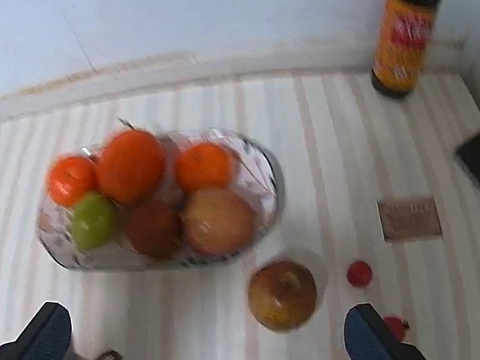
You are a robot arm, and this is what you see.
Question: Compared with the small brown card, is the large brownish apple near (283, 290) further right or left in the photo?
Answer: left

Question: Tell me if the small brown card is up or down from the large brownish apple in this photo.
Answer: up

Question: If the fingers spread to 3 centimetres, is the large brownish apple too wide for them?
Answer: yes

